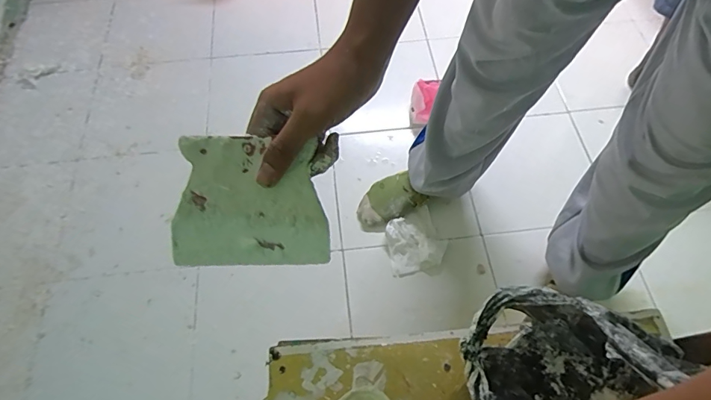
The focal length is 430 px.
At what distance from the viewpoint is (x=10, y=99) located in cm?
113.6

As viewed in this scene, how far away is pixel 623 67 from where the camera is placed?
1.131m

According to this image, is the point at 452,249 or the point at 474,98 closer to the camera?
the point at 474,98

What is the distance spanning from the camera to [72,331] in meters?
0.826

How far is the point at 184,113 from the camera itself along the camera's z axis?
108.5 centimetres

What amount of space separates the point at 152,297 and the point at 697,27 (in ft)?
3.136

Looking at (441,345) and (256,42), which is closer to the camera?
(441,345)

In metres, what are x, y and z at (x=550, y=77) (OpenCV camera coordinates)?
(0.296, -0.185, 0.645)

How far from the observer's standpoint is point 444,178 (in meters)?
0.853

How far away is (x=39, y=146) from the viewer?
1049 millimetres

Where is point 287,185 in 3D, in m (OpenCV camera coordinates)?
(-0.054, -0.012, 0.337)

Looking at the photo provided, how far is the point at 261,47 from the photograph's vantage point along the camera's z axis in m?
1.194

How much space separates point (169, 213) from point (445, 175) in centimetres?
62.3

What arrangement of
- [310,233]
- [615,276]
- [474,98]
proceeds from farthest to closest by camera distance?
[615,276]
[474,98]
[310,233]

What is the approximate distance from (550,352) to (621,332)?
0.283 feet

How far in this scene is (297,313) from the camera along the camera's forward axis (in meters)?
0.861

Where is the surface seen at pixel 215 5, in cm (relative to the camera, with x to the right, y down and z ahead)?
(-41.9, -58.2, 127.6)

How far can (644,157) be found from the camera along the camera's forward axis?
0.576 metres

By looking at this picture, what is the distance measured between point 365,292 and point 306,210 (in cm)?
55.3

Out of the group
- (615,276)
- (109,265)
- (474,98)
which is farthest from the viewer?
(109,265)

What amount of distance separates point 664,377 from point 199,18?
1.340m

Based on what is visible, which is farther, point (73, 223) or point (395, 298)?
point (73, 223)

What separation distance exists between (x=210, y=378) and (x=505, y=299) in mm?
633
